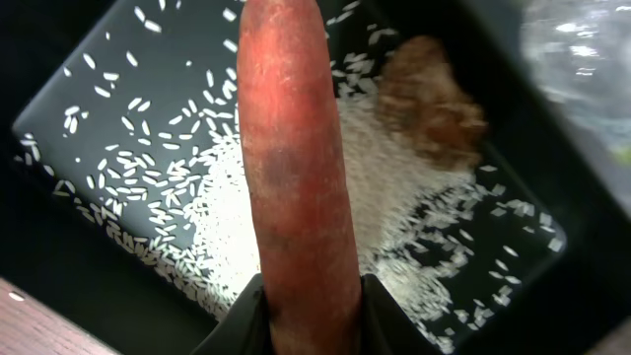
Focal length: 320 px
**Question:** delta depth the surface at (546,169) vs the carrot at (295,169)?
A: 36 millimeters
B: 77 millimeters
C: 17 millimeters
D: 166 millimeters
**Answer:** B

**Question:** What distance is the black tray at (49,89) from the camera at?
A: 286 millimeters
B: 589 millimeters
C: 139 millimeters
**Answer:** C

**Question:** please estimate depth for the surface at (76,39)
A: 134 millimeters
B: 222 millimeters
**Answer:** A

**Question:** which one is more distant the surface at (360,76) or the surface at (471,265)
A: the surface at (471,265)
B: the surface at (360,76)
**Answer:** A

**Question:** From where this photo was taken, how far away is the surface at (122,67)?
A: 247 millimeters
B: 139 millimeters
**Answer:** B

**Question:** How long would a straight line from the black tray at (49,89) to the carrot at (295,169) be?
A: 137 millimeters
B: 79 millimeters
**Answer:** A

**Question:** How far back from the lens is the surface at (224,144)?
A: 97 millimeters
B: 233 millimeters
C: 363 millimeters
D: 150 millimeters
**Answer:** D

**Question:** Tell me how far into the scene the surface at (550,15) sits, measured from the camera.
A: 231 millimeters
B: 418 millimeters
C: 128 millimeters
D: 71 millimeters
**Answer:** C

